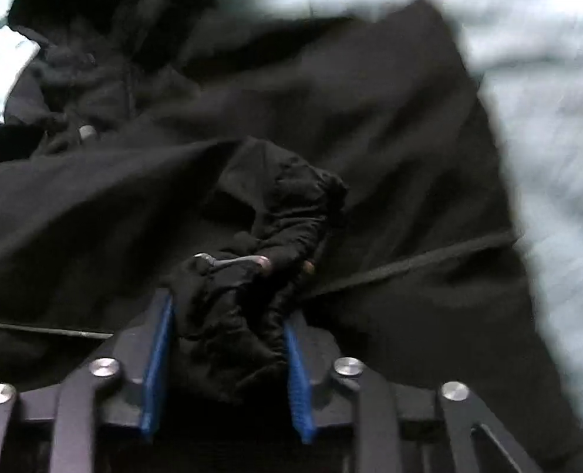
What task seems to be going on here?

The gripper seems to be grasping a piece of clothing, perhaps to fold or move it.

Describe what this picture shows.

A gripper with blue pads on its fingers is pinching a bunched-up piece of dark cloth that lies on a pale surface.

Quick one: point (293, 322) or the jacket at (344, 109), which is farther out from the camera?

the jacket at (344, 109)

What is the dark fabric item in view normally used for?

It looks like a piece of clothing, which is normally worn on the body.

